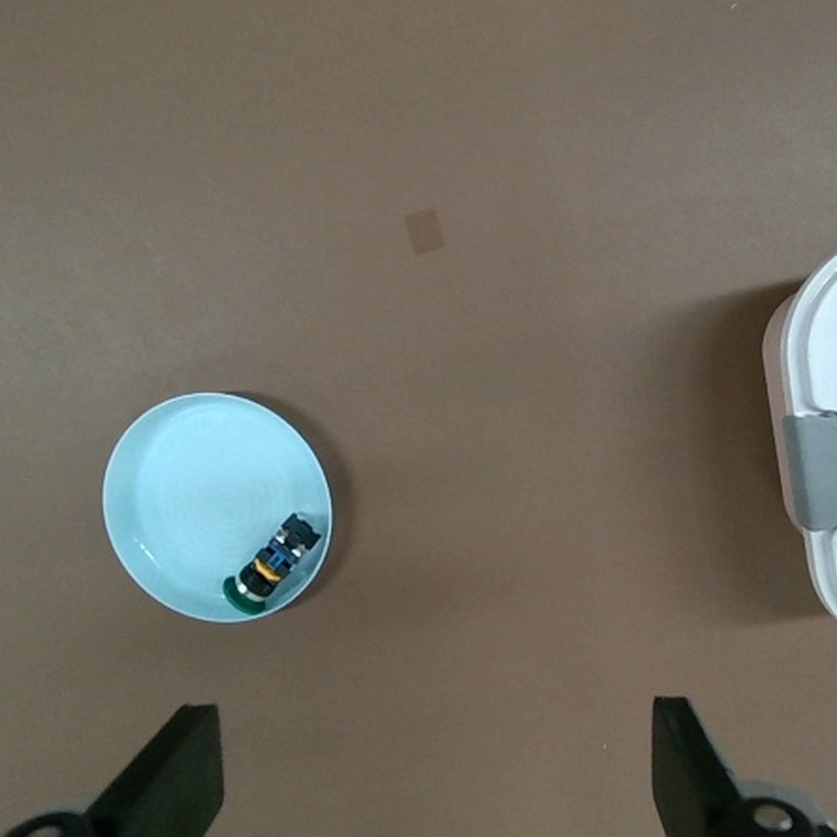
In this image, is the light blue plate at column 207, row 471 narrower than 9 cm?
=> No.
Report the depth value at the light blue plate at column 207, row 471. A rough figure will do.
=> Its depth is about 58 cm.
